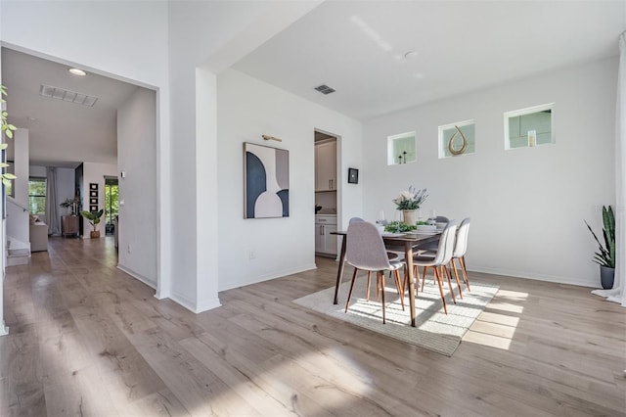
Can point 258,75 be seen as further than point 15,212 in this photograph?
No

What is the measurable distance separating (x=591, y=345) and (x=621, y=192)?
6.35ft

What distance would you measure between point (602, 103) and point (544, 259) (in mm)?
2044

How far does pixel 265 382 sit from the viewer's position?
161 cm

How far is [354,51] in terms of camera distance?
3139 mm

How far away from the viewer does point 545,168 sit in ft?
12.5

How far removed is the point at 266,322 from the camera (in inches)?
96.1

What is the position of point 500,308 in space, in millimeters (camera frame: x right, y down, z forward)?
(1821, 975, 2746)

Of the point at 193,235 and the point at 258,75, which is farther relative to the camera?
the point at 258,75

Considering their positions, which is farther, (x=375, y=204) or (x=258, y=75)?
(x=375, y=204)

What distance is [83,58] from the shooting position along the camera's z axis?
98.9 inches

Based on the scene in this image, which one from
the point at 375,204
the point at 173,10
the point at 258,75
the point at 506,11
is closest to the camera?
the point at 506,11

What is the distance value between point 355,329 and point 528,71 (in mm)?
3953

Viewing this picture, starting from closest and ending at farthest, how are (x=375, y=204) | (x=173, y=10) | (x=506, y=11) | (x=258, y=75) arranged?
(x=506, y=11), (x=173, y=10), (x=258, y=75), (x=375, y=204)

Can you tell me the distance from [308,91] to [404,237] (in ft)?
9.14

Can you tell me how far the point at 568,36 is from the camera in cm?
293

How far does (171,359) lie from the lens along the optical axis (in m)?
1.84

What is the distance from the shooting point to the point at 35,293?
3.26 m

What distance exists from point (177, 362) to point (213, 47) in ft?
8.12

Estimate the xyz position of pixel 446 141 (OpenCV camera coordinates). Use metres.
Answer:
(2.22, -1.12, 4.70)

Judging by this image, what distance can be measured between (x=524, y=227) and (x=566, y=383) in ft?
9.54

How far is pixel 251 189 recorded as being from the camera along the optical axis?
12.2 ft

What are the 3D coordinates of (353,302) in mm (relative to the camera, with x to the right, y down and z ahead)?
(422, 981, 2936)
